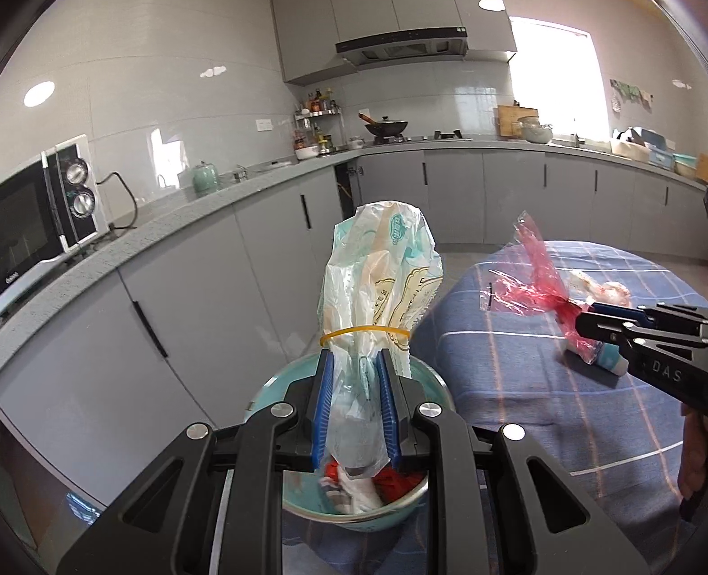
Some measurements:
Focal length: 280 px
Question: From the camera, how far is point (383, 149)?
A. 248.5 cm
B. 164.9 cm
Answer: B

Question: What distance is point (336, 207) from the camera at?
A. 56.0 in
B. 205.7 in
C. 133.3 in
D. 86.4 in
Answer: A

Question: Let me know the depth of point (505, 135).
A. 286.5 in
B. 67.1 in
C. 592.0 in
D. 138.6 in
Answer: B

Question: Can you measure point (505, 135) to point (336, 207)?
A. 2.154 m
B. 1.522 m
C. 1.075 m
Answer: B

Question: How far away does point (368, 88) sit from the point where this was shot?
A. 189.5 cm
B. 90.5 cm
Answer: A

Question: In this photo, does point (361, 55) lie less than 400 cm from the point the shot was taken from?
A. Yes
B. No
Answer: A

